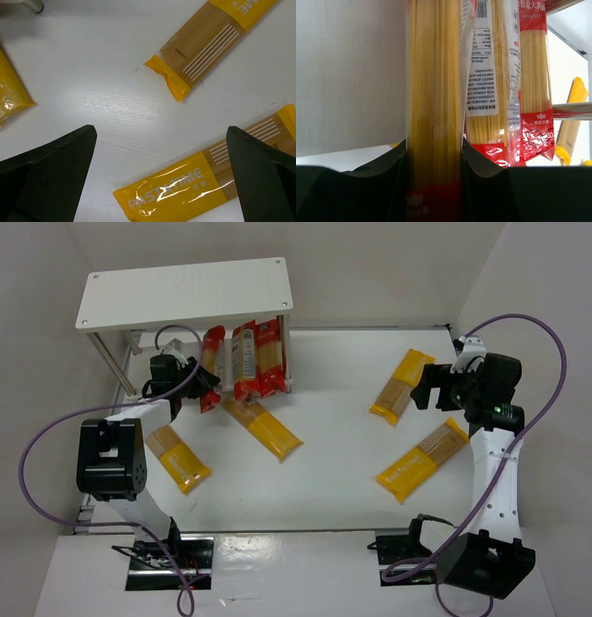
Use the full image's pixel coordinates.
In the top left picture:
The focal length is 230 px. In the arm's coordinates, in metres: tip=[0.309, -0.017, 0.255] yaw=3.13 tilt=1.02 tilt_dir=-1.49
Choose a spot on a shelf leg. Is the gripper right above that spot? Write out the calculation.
Shelf leg: pixel (33, 4)
Spot straight below the gripper: (188, 133)
Error right in the image ≈ -0.290 m
Error up in the image ≈ 0.241 m
Image right, in the arm's axes = (cos(yaw), sin(yaw)) = (cos(3.13), sin(3.13)) = (-1.000, 0.012)
Image up, in the arm's axes = (-sin(yaw), cos(yaw)) = (-0.012, -1.000)
Move = error right * image right + error up * image up = -0.290 * (-1.000, 0.012) + 0.241 * (-0.012, -1.000) = (0.287, -0.244) m
Goal = tip + move = (0.309, -0.017) + (0.287, -0.244) = (0.596, -0.261) m
Distance to move = sqrt(0.287^2 + (-0.244)^2) = 0.377 m
Lined up (within 0.02 m)? 0.377 >= 0.02, so no
